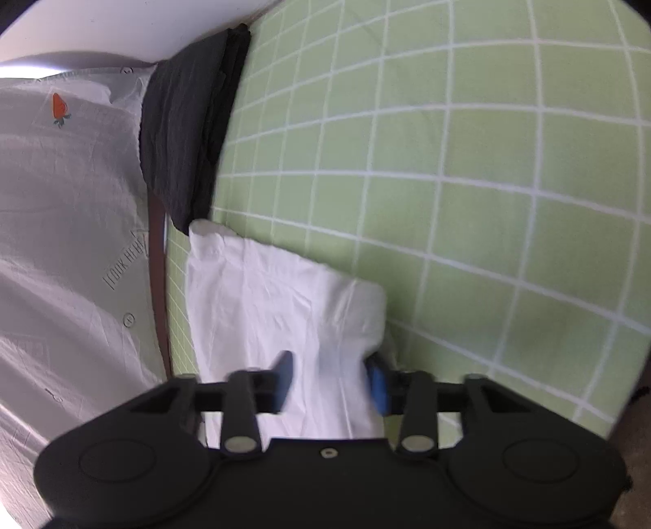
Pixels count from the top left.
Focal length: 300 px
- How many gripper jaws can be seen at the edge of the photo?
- Two jaws.
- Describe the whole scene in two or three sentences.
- A black gripper with blue-tipped jaws is positioned around a folded white cloth on a light green surface with a white grid pattern. A folded black cloth item lies just beyond it. Along the left is a shiny, pale grey sheet-like material with a small orange carrot picture on it.
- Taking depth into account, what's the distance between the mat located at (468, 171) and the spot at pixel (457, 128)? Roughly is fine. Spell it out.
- Two centimetres
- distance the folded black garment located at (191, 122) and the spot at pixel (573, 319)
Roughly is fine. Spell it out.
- Thirty-seven centimetres
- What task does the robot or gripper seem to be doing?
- It seems to be handling or arranging folded cloth items.
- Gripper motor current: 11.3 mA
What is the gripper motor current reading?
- The gripper motor current is 11.3 mA.
